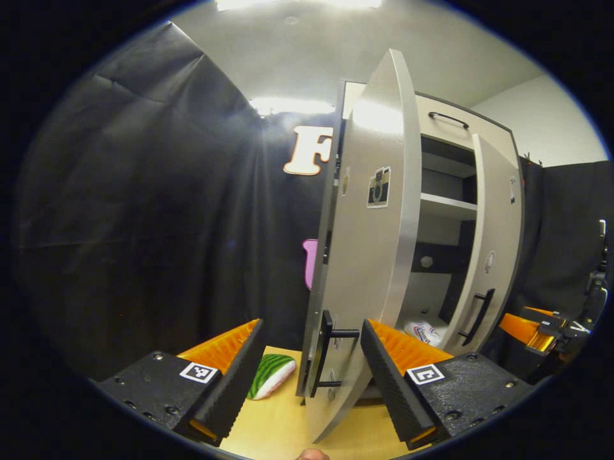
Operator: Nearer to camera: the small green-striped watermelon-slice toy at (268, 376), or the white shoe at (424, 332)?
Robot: The white shoe.
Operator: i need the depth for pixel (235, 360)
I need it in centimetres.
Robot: About 8.2 cm.
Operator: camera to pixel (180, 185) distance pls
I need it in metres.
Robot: About 0.499 m.
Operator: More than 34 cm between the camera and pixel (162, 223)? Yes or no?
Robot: Yes.
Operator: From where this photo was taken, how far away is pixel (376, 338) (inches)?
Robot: About 4.3 in.
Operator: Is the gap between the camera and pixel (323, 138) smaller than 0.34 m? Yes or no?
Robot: No.
